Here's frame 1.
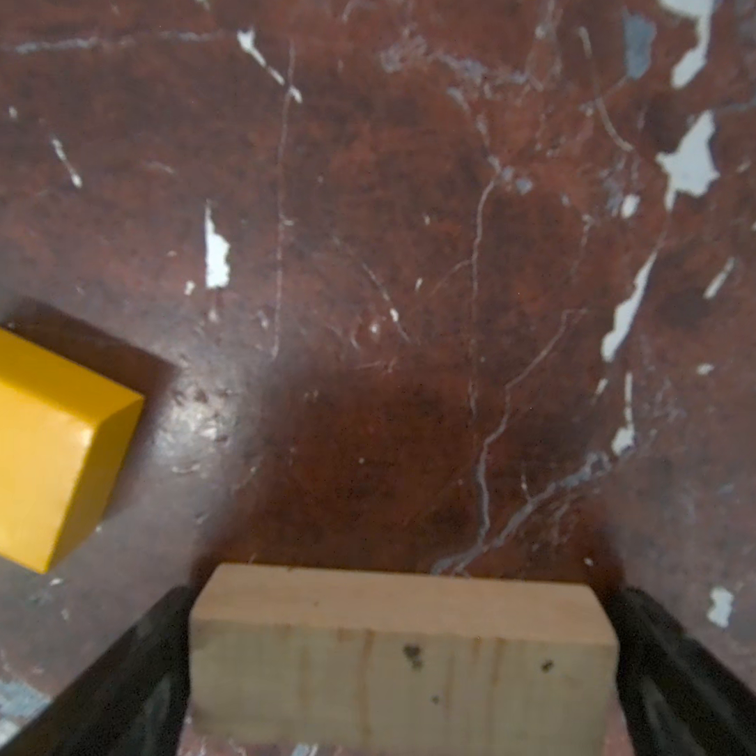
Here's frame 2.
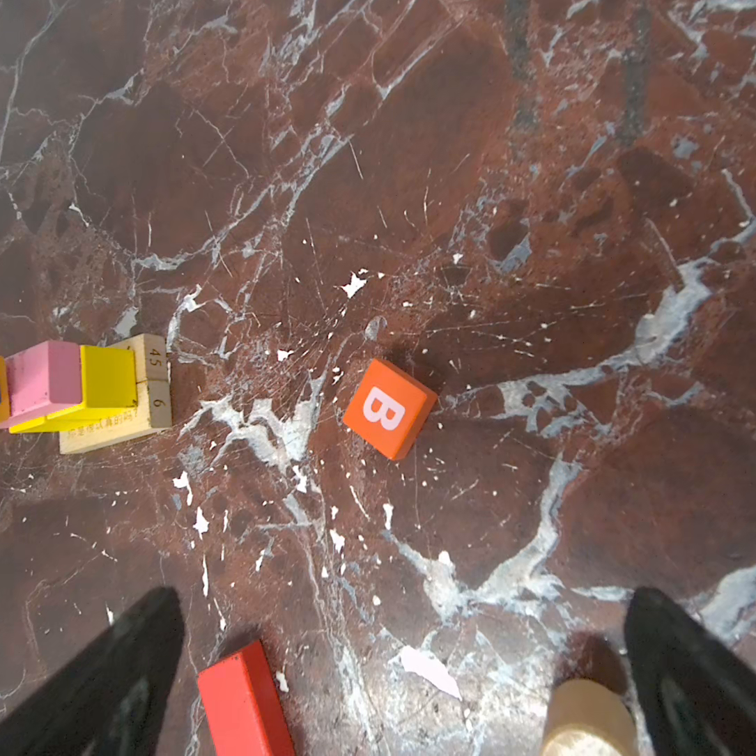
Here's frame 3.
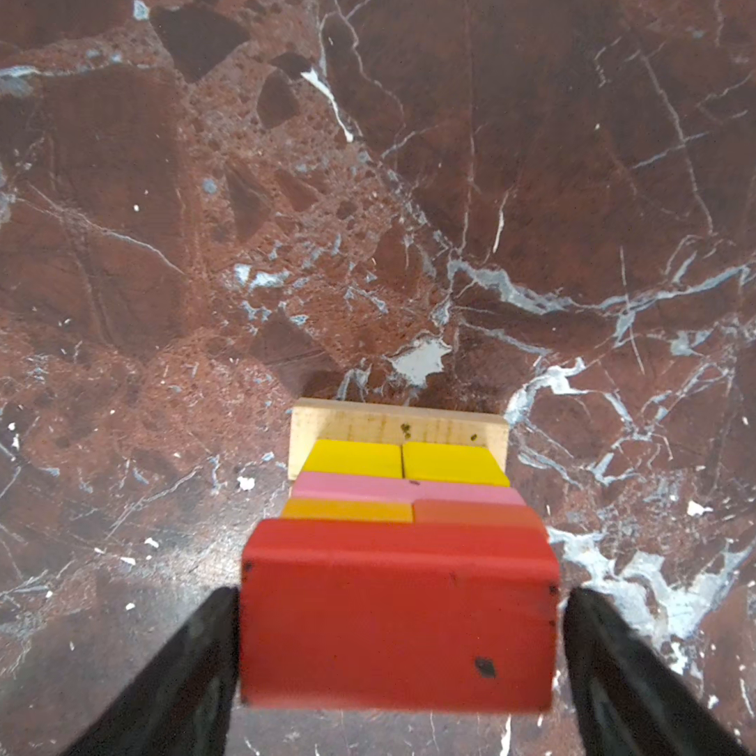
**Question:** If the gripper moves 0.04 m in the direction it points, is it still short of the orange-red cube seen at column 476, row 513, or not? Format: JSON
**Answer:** {"result": false}

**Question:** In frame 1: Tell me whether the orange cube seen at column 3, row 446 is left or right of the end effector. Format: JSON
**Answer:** {"result": "left"}

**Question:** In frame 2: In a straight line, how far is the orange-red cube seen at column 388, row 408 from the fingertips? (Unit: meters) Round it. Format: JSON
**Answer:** {"result_m": 0.11}

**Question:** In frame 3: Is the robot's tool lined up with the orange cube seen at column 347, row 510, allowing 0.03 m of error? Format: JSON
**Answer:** {"result": true}

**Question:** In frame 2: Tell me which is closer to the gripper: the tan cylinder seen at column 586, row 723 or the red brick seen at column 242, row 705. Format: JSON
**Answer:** {"result": "tan cylinder"}

